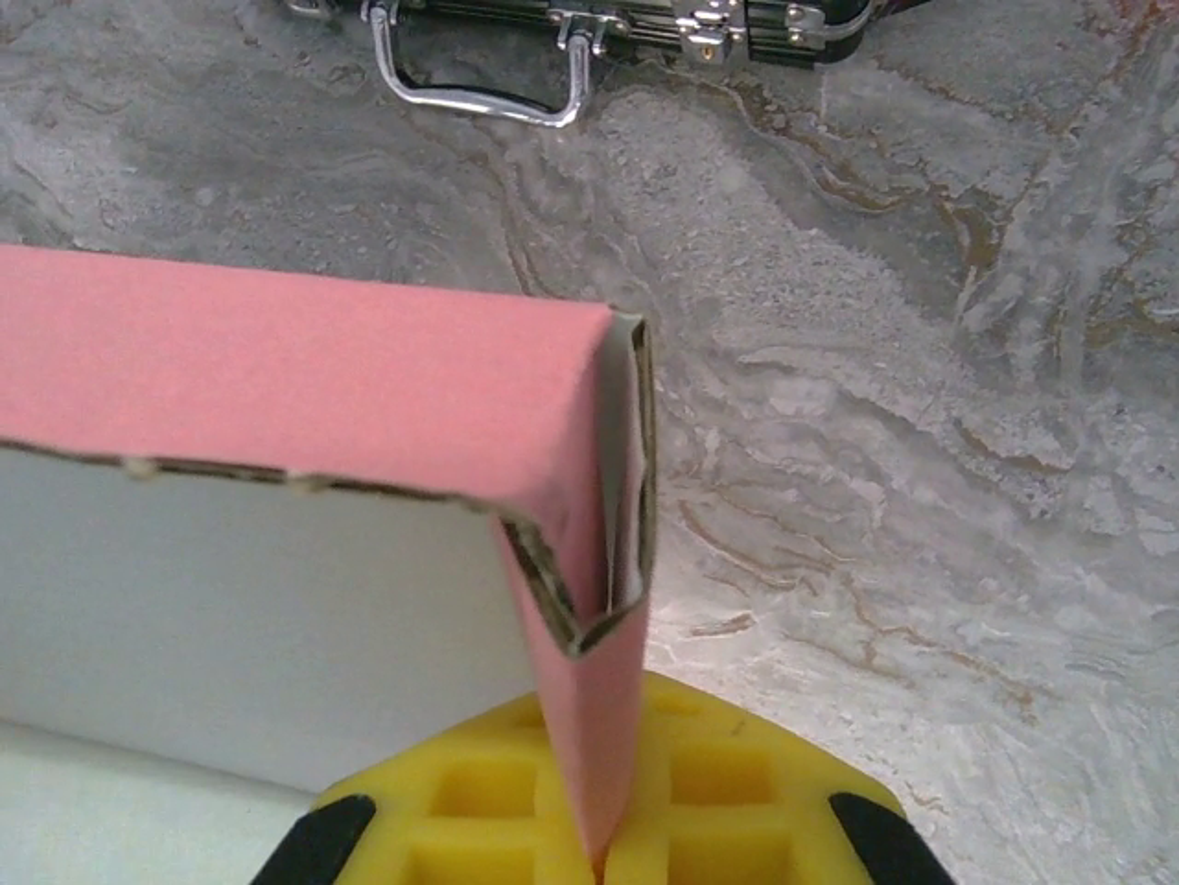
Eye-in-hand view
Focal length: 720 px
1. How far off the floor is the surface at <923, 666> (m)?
It's 0.000 m up.
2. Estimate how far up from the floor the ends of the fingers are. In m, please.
The tips are 0.189 m up.
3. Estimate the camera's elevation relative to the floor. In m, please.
It's 0.282 m up.
